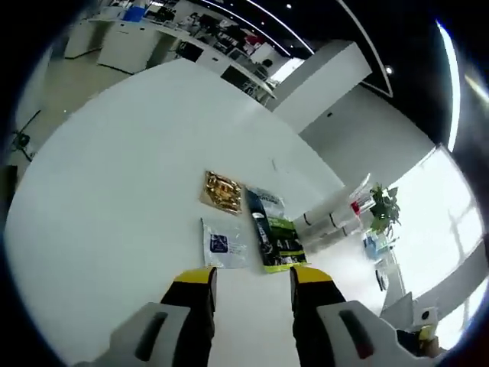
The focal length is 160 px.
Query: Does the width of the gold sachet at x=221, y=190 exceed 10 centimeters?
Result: No
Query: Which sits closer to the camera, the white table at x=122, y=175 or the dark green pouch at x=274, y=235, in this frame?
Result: white table
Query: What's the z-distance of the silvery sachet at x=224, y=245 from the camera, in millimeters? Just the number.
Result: 190
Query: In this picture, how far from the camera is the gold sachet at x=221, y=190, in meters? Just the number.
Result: 0.238
